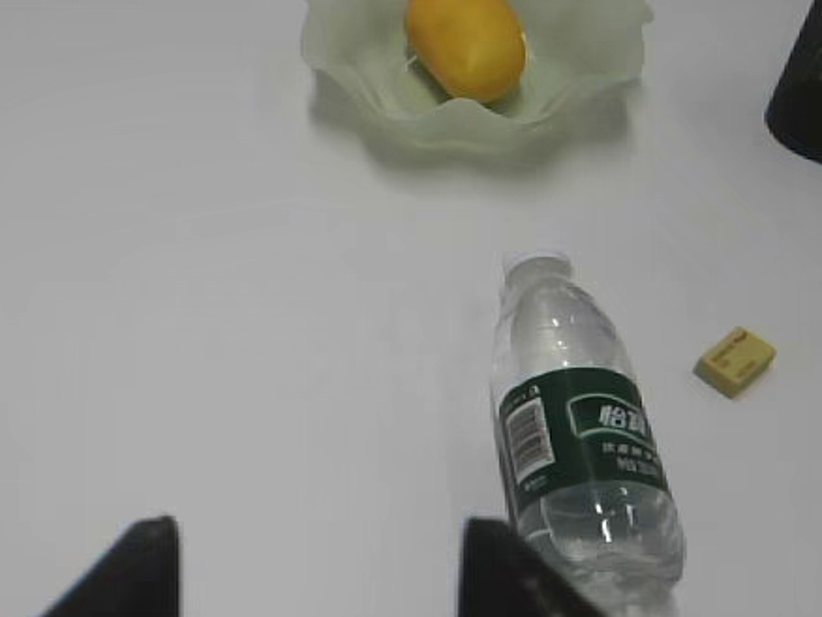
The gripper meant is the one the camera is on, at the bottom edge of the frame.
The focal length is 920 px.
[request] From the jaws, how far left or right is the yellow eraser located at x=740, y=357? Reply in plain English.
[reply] With respect to the gripper tips, the lateral displacement of the yellow eraser located at x=740, y=357 is 0.205 m to the right.
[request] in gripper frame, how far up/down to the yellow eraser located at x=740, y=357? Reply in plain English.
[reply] In the end effector's frame, the vertical correction needed to align with the yellow eraser located at x=740, y=357 is 0.090 m down.
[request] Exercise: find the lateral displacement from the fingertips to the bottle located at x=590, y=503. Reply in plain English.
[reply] Centering the tool tip on the bottle located at x=590, y=503 calls for a sideways translation of 0.105 m to the right.
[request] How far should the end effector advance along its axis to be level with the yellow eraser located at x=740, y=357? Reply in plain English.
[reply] Moving straight along its axis, the tool tip reaches the level of the yellow eraser located at x=740, y=357 after 0.309 m.
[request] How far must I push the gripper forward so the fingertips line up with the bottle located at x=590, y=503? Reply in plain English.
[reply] The forward offset of the bottle located at x=590, y=503 from the gripper's fingertips along the approach axis is 0.200 m.
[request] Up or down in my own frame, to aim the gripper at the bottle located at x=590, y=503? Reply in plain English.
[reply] In the gripper's own frame, pointing straight at the bottle located at x=590, y=503 requires the gripper to move down.
